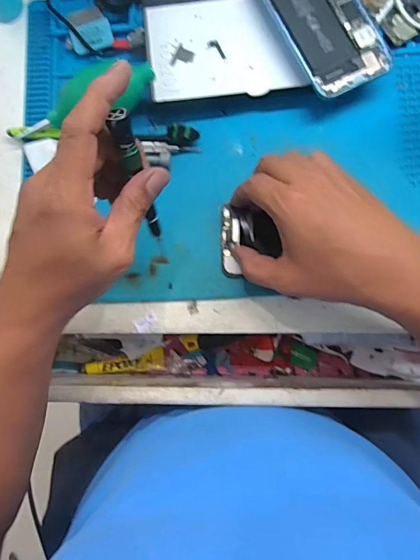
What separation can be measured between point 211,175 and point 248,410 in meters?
0.222

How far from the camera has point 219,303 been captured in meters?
0.363

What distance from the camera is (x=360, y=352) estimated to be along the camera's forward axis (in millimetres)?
444

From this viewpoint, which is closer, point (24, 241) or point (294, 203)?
point (24, 241)

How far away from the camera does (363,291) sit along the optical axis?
0.901 ft

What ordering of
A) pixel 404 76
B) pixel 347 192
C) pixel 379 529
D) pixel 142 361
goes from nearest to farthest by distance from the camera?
pixel 379 529 < pixel 347 192 < pixel 404 76 < pixel 142 361

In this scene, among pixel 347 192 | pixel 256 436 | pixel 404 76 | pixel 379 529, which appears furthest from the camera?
pixel 404 76

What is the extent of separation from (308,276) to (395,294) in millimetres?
57

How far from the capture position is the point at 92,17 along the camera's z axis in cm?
38.0

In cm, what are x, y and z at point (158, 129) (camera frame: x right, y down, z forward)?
(-5.1, -14.8, 38.0)

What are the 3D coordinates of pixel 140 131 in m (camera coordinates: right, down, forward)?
(-0.068, -0.144, 0.374)

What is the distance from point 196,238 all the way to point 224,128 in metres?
0.111

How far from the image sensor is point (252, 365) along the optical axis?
45.8 centimetres

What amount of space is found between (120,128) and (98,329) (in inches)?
7.66

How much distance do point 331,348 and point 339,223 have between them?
221mm

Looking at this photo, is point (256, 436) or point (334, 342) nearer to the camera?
point (256, 436)

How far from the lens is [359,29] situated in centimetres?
35.5

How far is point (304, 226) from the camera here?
27.3 cm

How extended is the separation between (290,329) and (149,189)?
184 mm

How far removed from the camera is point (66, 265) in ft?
0.796

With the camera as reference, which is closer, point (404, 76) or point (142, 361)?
point (404, 76)

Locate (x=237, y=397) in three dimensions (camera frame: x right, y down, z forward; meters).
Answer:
(0.025, 0.109, 0.375)

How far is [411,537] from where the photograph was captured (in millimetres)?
239
